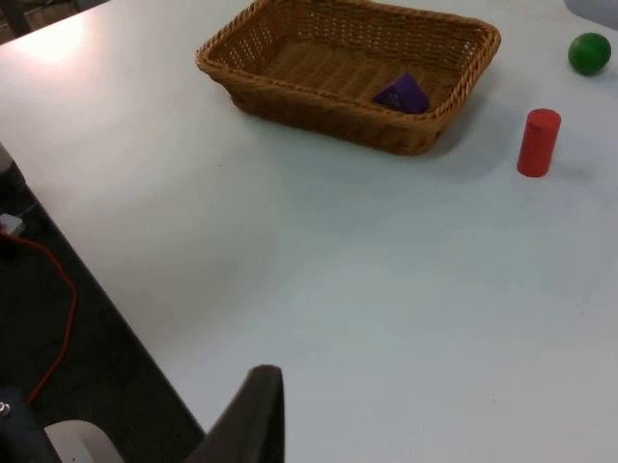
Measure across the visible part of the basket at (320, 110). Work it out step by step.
Actual span ≈ 30.3 cm
Edge pixels: (201, 47), (471, 92)
Apparent span = √((471 − 201)² + (92 − 47)²) = 274 px
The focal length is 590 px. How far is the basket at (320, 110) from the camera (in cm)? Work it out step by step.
Depth = focal length × actual span / apparent span = 590 × 30.3 / 274 = 65.2 cm
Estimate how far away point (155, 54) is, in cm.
78.6
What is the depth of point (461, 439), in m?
0.401
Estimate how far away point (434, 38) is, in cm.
66.9
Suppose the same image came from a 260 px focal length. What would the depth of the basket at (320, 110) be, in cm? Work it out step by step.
Depth = focal length × actual span / apparent span = 260 × 30.3 / 274 = 28.8 cm
